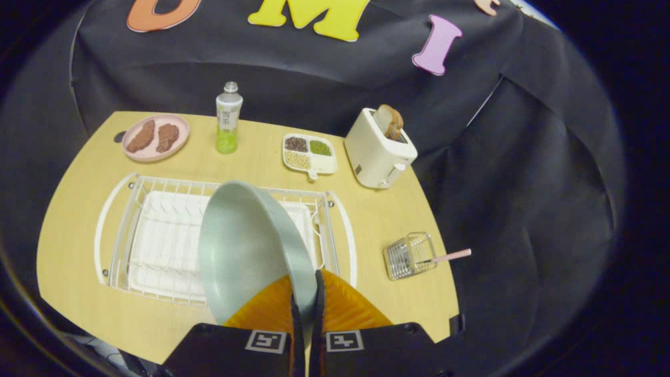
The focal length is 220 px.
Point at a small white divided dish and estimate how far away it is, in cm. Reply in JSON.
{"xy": [309, 154], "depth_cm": 62.4}
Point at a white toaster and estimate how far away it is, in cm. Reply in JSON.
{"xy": [377, 151], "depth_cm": 52.7}
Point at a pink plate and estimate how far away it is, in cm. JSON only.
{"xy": [155, 137], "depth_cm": 48.6}
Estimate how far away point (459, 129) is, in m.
0.85
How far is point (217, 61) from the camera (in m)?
0.52
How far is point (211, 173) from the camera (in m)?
0.48
